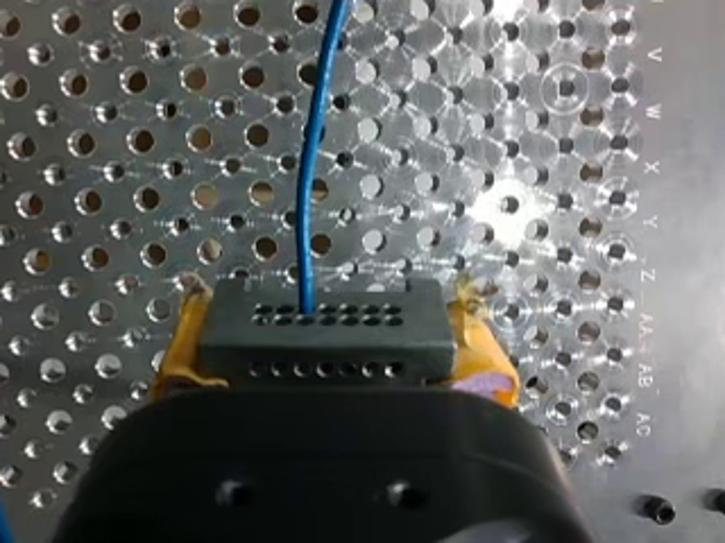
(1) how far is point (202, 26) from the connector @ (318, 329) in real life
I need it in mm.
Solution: 166 mm
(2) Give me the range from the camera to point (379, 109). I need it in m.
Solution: 0.254 m
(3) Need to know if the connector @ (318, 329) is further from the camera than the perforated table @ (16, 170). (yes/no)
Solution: No
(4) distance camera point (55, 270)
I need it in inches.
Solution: 9.7 in
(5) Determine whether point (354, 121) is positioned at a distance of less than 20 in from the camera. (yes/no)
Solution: Yes
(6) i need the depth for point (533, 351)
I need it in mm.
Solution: 278 mm
